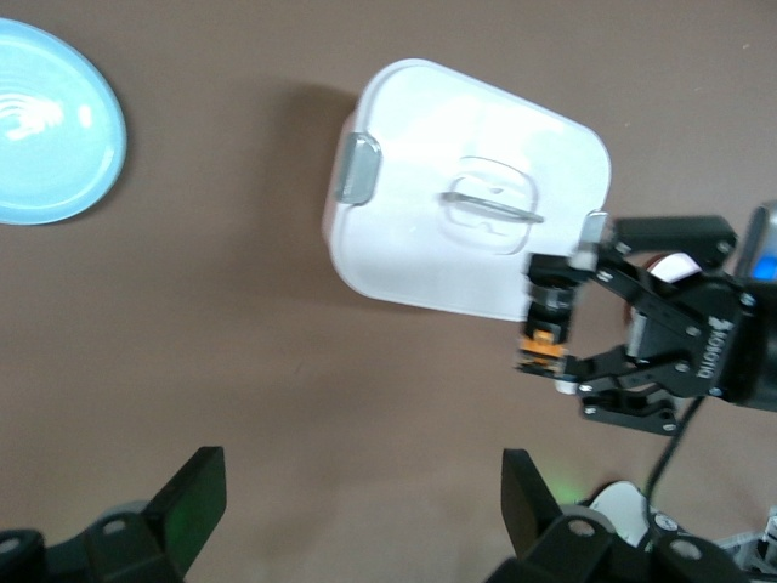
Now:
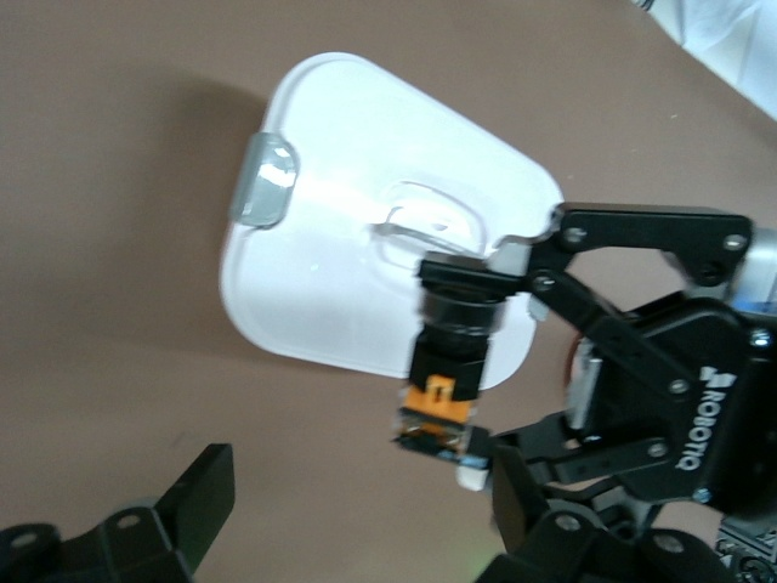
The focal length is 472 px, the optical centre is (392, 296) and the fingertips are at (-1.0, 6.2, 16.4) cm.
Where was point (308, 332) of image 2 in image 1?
[398, 281]
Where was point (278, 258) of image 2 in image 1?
[371, 227]
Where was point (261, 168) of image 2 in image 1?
[354, 161]
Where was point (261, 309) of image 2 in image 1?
[362, 267]
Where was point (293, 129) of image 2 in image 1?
[376, 126]
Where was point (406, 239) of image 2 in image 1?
[468, 204]
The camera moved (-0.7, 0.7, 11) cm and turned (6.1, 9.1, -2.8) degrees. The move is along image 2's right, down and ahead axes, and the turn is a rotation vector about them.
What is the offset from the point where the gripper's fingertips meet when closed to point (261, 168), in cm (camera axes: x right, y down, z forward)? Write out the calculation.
Match in image 1: (354, 161)
Lens distortion: small
Without the rotation = (354, 161) rotated by (-6.1, -9.1, 2.8) degrees = (284, 208)
Shift in y = 208 - 168 = 40 px
Pixels from centre = 208 - 296 = -88 px
Depth = (focal length × move down - pixels from centre × move ahead) / shift = (472 × 0.7 - (-88) × 11) / 40 = (330.4 - (-968)) / 40 = 1298.4 / 40 = 32.5 cm
Right of the camera = (x - centre x) × depth / focal length = (261 - 392) × 32.5 / 472 = -9.0 cm
Down from the camera = (y - centre y) × depth / focal length = (168 - 296) × 32.5 / 472 = -8.8 cm
Offset = (right, down, depth) - fingertips = (-9.0, -8.8, 32.5) - (-1.0, 6.2, 16.4) = (-8.0, -15.0, 16.1) cm
Would the fingertips close on that exact spot? no
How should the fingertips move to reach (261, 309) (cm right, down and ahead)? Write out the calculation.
Match in image 1: (362, 267)
Lens distortion: small
Without the rotation = (362, 267) rotated by (-6.1, -9.1, 2.8) degrees = (286, 314)
Shift in x = 286 - 261 = 25 px
Pixels from centre = 286 - 392 = -106 px
Depth = (focal length × move right - pixels from centre × move ahead) / shift = (472 × (-0.7) - (-106) × 11) / 25 = (-330.4 - (-1166)) / 25 = 835.6 / 25 = 33.4 cm
Right of the camera = (x - centre x) × depth / focal length = (261 - 392) × 33.4 / 472 = -9.3 cm
Down from the camera = (y - centre y) × depth / focal length = (309 - 296) × 33.4 / 472 = 0.9 cm
Offset = (right, down, depth) - fingertips = (-9.3, 0.9, 33.4) - (-1.0, 6.2, 16.4) = (-8.3, -5.3, 17.0) cm
Would the fingertips close on that exact spot? no
